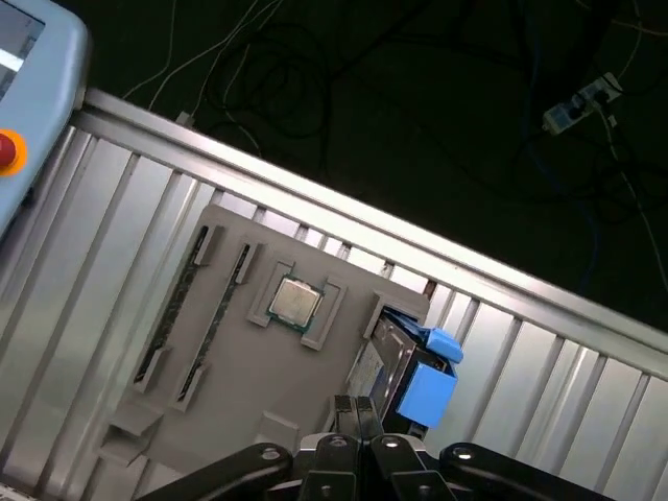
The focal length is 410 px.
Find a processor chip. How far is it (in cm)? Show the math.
Position in the image: (295, 302)
Opposite edges: (285, 322), (304, 283)
Apparent size = √((304 − 285)² + (322 − 283)²) = 43 px
Physical size ≈ 3.5 cm
Depth = focal length × physical size ÷ apparent size = 410 × 3.5 ÷ 43 = 33.4 cm
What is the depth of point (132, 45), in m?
1.22
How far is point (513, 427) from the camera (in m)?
0.35
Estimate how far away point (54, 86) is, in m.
0.32
